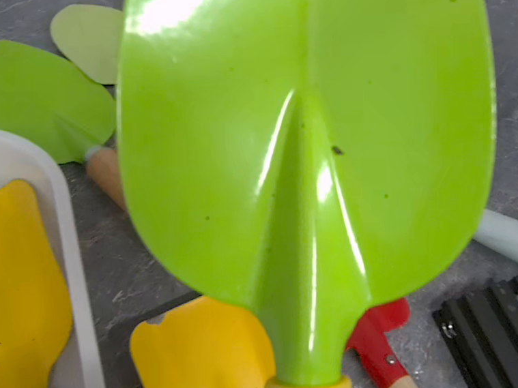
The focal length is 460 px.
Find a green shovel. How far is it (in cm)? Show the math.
Pixel: (304, 95)
Edge pixels: (127, 204), (484, 204)
Size in pixels = 484 - 127 = 357 px
Real size ≈ 6.3 cm
Distance = focal length · real size / size in pixels = 460 · 6.3 / 357 = 8.1 cm
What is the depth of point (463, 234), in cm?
8.3
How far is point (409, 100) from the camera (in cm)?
8.0
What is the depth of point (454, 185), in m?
0.082
